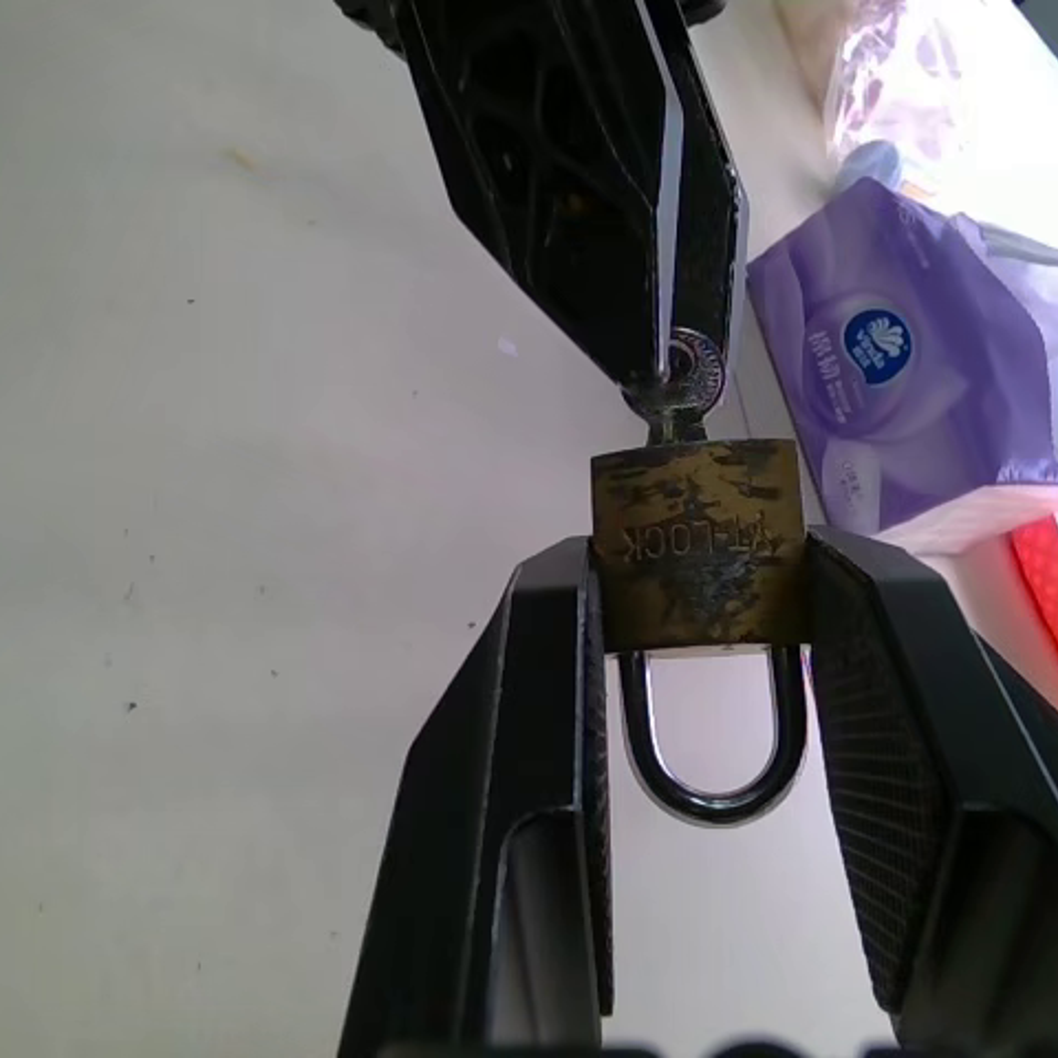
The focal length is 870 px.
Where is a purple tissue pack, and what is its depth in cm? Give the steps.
Position in the image: (904, 351)
Edge pixels: (792, 413), (1029, 317)
Span in pixels = sqrt((1029 - 792)**2 + (413 - 317)**2) = 256 px
Real span ~ 7.5 cm
Distance from the camera = focal length * real span / span in pixels = 870 * 7.5 / 256 = 25.5 cm
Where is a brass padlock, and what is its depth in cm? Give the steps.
Position in the image: (699, 523)
Edge pixels: (596, 549), (803, 541)
Span in pixels = sqrt((803 - 596)**2 + (549 - 541)**2) = 207 px
Real span ~ 2.3 cm
Distance from the camera = focal length * real span / span in pixels = 870 * 2.3 / 207 = 9.7 cm
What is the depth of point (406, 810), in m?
0.063
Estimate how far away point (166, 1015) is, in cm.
14.0
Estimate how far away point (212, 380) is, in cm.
18.7
